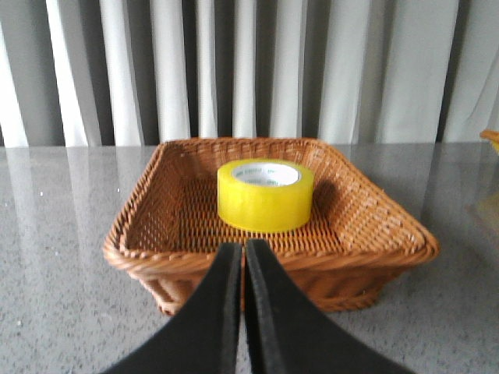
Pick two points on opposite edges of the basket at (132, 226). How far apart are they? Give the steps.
True size: about 24.9 cm
Edges: (112, 228), (418, 221)
Apparent size = sqrt((418 - 112)^2 + (228 - 221)^2) = 306 px
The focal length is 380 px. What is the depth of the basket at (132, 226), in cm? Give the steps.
Depth = focal length * true size / apparent size = 380 * 24.9 / 306 = 30.9 cm
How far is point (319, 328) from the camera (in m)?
0.069
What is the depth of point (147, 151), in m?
0.734
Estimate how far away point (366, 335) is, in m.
0.290
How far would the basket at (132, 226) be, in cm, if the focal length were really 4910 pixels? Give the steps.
Depth = focal length * true size / apparent size = 4910 * 24.9 / 306 = 399.5 cm
